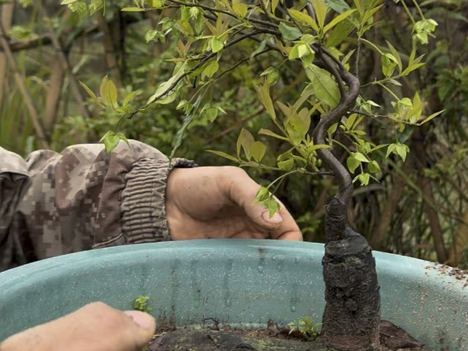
Input: Need depth of the camouflage sleeve at column 91, row 200 from the camera. Tell me briefly.
Output: About 101.2 cm from the camera.
Input: Depth to the ribbed cuff at column 147, row 200, please. Tell me briefly.
Output: Roughly 98.5 cm.
Input: Give me the range from the camera to the bonsai tree at column 294, row 22. Tell me briefly.
Output: It's roughly 77.5 cm from the lens.
